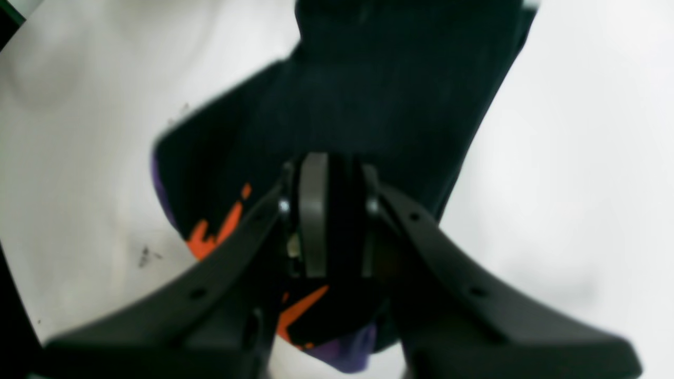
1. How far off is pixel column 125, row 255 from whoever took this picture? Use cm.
about 20.9 cm
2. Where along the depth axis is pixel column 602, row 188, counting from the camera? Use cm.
about 15.7 cm
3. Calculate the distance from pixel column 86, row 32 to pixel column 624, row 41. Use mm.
about 510 mm
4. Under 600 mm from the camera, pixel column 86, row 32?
yes
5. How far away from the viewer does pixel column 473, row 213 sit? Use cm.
about 16.6 cm
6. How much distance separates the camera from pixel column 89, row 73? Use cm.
about 30.1 cm
